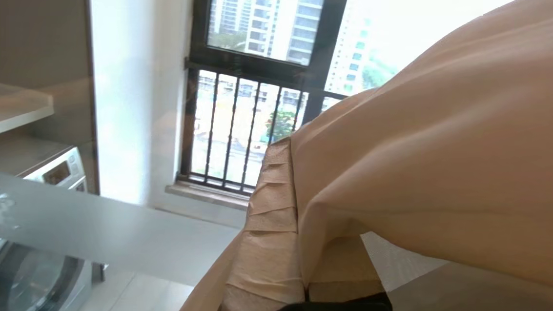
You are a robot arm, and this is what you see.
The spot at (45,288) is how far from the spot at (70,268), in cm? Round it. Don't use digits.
twelve centimetres
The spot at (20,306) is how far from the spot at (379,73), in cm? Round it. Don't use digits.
one hundred seventy-seven centimetres
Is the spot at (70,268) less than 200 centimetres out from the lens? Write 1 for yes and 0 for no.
1
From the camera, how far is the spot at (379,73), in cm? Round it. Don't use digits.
one hundred sixty-three centimetres
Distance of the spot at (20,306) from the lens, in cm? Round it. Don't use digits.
one hundred one centimetres
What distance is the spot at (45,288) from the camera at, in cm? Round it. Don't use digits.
one hundred thirteen centimetres
